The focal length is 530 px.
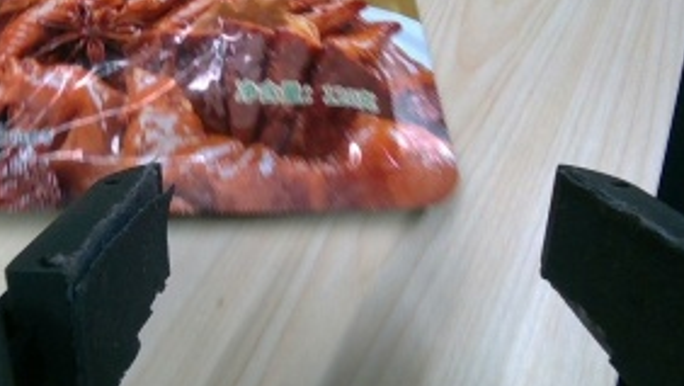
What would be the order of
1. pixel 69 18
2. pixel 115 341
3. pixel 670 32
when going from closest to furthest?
1. pixel 115 341
2. pixel 69 18
3. pixel 670 32

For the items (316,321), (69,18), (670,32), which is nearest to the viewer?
(316,321)

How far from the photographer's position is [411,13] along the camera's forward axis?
18.5cm

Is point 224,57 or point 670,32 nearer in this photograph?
point 224,57

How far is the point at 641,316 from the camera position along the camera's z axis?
0.077 meters

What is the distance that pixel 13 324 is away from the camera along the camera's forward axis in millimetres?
63

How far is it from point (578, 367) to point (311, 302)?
0.229ft

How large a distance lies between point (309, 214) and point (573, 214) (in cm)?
7.5

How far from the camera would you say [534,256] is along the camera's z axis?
15.2 cm

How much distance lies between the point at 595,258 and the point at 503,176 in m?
0.078

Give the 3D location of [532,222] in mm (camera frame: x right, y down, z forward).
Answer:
(55, 8, 157)

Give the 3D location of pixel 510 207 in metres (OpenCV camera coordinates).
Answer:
(0.049, 0.004, 0.158)

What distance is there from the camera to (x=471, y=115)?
0.171 metres

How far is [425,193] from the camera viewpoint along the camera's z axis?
0.502 ft

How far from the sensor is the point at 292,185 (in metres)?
0.148

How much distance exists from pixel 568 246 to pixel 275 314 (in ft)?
0.240

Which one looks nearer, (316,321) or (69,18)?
(316,321)

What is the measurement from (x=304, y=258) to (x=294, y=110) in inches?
1.72

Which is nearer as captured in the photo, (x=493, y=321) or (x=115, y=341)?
(x=115, y=341)

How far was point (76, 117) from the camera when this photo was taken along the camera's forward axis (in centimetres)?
14.4

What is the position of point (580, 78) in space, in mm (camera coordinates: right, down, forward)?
(82, -40, 184)

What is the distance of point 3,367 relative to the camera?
0.052m

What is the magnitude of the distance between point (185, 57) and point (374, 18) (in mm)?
66
